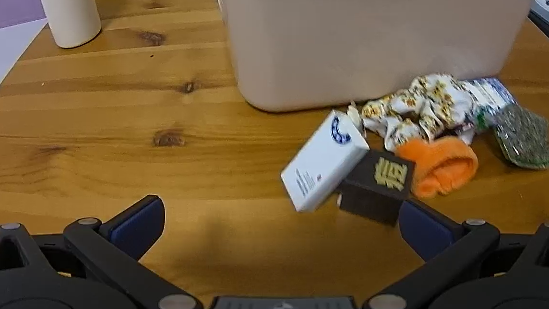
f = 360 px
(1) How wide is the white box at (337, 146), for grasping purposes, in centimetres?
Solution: around 3.2 cm
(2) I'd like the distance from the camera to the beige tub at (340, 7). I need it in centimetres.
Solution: around 21.4 cm
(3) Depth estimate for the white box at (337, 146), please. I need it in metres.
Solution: around 0.202 m
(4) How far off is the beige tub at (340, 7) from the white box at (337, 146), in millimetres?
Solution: around 85 mm
